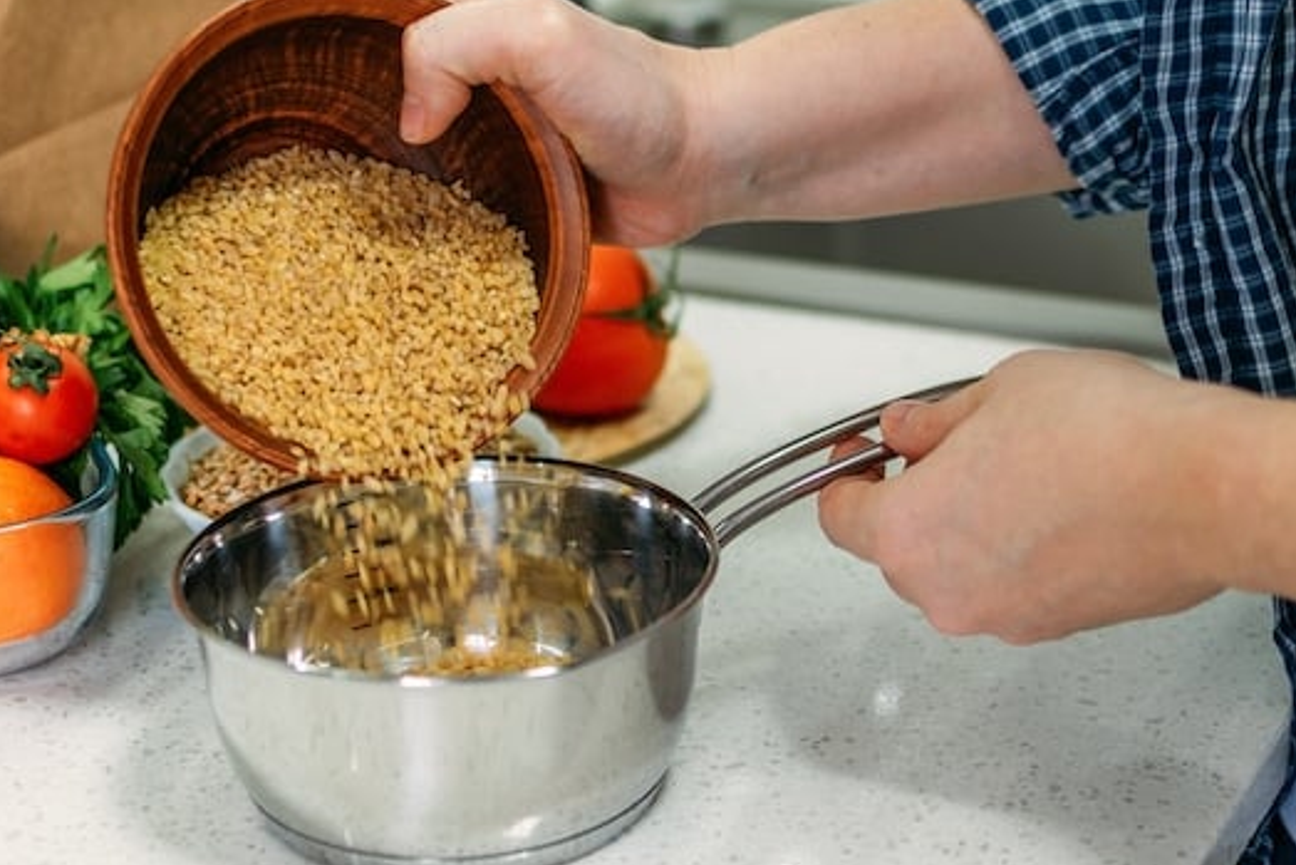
Q: The small wooden bowl located at (350, 112) and the spot at pixel (804, 120): distance? Use millimetres.
A: It's about 153 mm.
Q: dist the stainless steel saucepan located at (479, 732) to the parsley bunch located at (110, 368)? Use millimetres.
A: About 269 mm.
Q: Estimate how far from the lens the small wooden bowl located at (350, 112) is. Use millimetres.
A: The camera is 1125 mm from the small wooden bowl located at (350, 112).
Q: distance from camera to the stainless steel saucepan located at (479, 732)? Use millimetres.
A: Its depth is about 965 mm.
Q: Depth reading at the parsley bunch located at (110, 368)? Use millimetres.
A: Looks like 1170 mm.
Q: What distance is the spot at pixel (192, 162) from the camera at? Use millimetres.
A: Approximately 1103 mm.
